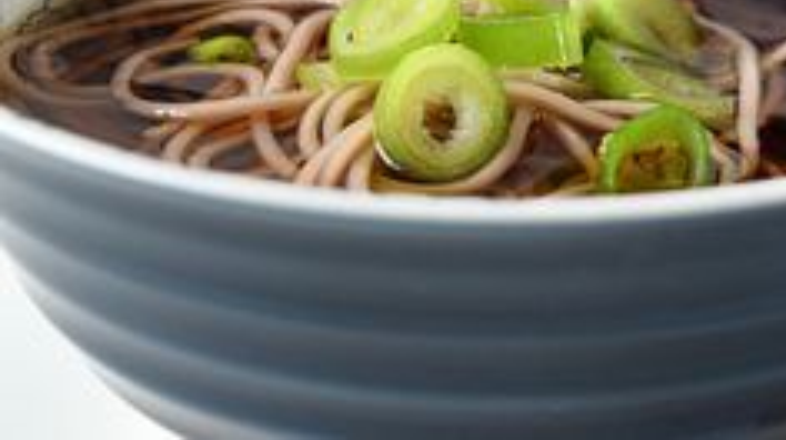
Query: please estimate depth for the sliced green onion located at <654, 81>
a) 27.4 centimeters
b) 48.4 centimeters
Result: b
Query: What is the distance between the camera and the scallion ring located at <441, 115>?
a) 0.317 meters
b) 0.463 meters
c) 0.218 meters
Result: b
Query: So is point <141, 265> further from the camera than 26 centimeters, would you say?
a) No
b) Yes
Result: b
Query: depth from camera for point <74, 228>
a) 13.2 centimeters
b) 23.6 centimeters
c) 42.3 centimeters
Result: c
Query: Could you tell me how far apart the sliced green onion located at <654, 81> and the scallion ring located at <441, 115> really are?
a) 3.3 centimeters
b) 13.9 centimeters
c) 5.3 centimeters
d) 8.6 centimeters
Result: a
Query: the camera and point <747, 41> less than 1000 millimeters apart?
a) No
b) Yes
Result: b
